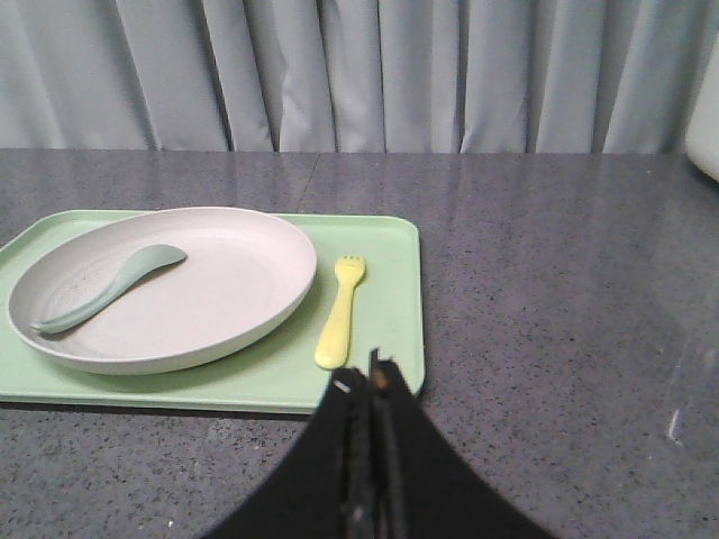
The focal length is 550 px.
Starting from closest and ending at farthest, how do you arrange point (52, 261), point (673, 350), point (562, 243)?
point (673, 350) → point (52, 261) → point (562, 243)

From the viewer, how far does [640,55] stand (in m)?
0.671

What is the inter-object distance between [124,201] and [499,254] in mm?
418

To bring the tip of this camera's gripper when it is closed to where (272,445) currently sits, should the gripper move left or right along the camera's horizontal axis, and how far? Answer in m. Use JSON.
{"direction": "left", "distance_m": 0.051}

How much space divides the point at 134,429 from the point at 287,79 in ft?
1.754

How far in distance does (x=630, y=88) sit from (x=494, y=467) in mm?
577

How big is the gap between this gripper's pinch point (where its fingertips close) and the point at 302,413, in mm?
233

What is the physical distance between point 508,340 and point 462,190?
0.932ft

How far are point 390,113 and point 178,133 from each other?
0.299 meters

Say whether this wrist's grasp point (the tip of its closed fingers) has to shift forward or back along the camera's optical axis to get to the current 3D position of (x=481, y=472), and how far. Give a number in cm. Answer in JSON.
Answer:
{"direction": "forward", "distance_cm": 18.3}

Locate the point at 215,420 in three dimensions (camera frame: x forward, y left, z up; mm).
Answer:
(335, 85, -99)

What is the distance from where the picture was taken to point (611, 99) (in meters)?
0.717

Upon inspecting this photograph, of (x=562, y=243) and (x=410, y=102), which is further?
(x=410, y=102)

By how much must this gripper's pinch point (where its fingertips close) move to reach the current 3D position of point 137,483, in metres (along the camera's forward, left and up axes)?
(0.180, 0.119, -0.089)

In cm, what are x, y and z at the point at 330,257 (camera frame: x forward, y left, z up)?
(50.6, 2.3, -0.1)

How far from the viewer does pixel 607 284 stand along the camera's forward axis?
0.461 metres

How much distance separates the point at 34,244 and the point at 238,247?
20.1 cm

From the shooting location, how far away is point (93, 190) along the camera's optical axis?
26.08 inches

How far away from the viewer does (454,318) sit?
422 millimetres

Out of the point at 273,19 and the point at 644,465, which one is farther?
the point at 273,19

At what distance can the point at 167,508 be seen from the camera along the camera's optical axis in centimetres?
28.3

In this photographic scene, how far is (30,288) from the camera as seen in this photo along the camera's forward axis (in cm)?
42.7

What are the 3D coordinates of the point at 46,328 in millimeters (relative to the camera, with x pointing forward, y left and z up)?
(392, 217, -50)

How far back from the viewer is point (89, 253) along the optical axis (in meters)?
0.485

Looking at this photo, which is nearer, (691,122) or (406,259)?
(406,259)

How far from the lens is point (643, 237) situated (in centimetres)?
53.3

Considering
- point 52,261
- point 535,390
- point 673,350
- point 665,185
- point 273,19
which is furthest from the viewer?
point 273,19
